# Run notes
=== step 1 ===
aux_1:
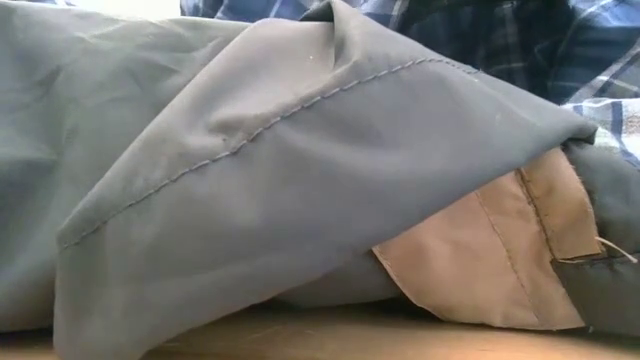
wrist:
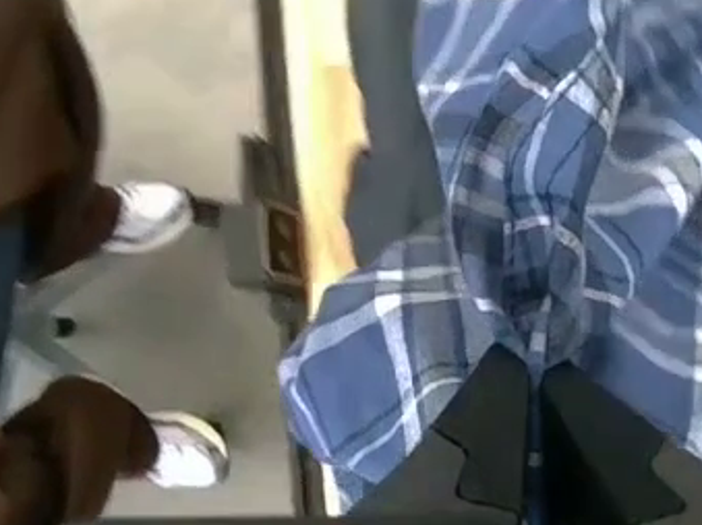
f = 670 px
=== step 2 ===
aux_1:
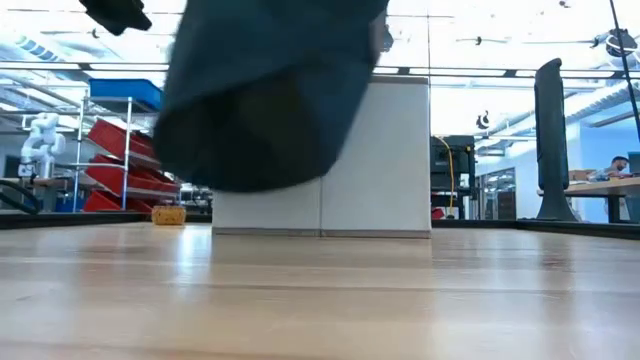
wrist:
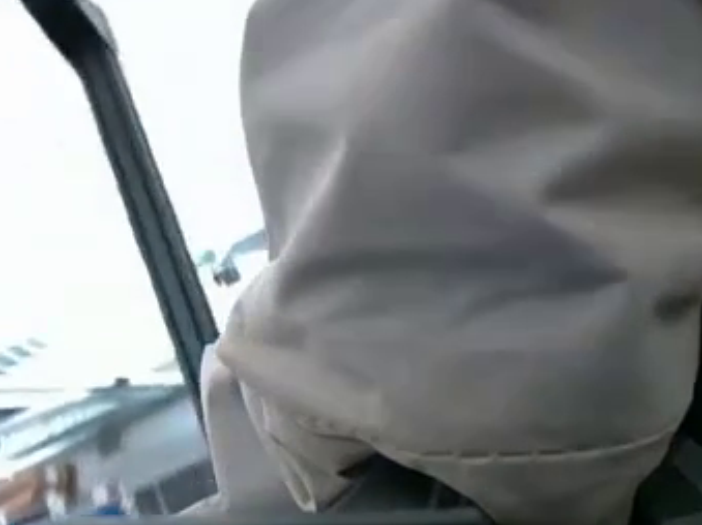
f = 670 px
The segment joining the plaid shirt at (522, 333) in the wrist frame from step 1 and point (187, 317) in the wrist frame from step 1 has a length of 1.16 m.
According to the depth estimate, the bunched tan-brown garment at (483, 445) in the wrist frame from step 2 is 0.07 m from the camera.
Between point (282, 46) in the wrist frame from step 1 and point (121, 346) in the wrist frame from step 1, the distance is 0.93 m.
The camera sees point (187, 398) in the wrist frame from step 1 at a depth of 1.20 m.
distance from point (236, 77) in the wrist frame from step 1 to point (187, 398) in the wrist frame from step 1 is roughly 0.58 m
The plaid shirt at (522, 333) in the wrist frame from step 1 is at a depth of 0.10 m.
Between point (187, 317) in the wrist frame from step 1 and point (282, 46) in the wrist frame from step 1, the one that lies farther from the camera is point (187, 317) in the wrist frame from step 1.
